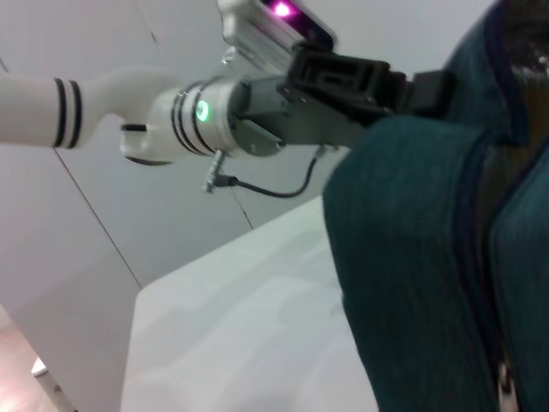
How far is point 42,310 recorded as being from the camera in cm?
140.3

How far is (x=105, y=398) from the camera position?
150.3cm

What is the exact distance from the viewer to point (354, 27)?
1022 millimetres

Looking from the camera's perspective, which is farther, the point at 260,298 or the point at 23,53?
the point at 23,53

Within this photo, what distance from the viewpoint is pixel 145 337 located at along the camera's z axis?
596mm

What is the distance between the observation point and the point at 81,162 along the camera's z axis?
133.0cm

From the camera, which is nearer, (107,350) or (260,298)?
(260,298)

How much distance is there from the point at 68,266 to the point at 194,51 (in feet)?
2.138

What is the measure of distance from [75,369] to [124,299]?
24.8 cm

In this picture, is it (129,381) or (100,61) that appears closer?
(129,381)

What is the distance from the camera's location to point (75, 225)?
136.6 cm

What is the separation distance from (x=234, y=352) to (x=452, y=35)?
0.539m

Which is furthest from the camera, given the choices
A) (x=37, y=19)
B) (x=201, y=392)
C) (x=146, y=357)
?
(x=37, y=19)

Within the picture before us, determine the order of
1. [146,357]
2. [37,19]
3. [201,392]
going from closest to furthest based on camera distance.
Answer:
[201,392]
[146,357]
[37,19]

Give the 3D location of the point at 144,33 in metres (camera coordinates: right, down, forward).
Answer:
(-0.332, -0.429, 1.284)

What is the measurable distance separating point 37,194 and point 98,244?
0.641 feet

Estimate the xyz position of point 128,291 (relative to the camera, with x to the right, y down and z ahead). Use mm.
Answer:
(-416, 229, 1431)

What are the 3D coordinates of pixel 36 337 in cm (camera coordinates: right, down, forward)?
(-65.9, 35.2, 142.0)

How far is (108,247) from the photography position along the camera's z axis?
54.83 inches

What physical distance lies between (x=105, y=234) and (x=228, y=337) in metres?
0.967

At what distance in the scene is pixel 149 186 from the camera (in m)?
1.366

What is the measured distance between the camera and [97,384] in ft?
4.884

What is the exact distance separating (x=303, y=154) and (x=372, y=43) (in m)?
0.451
